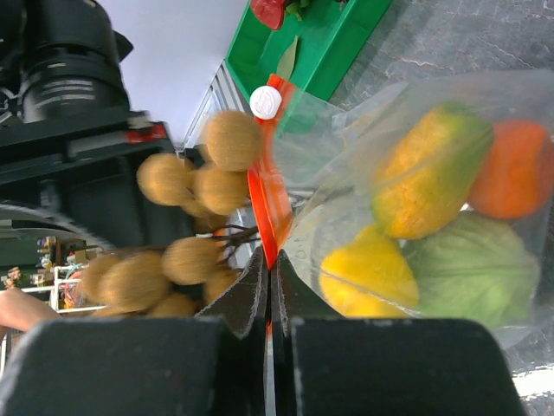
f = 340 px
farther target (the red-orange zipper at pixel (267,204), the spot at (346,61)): the spot at (346,61)
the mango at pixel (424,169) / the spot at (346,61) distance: 24.9 cm
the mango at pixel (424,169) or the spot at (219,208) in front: the spot at (219,208)
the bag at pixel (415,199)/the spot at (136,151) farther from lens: the bag at pixel (415,199)
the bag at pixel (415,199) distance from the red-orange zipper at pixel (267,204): 17.1 cm
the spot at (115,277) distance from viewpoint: 13.5 cm
